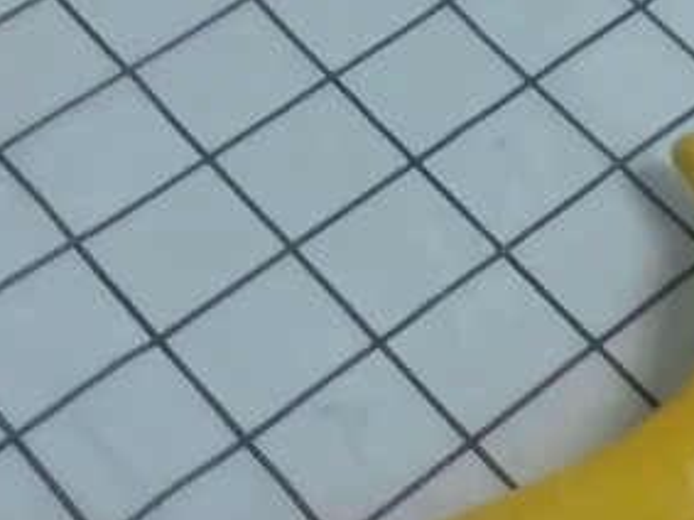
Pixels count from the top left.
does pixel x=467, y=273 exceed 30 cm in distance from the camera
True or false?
True
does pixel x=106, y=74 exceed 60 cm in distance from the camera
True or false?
False
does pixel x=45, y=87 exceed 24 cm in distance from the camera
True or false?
True
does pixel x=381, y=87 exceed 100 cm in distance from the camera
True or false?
False
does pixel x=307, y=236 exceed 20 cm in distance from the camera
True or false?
True
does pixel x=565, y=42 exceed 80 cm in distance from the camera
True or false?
False
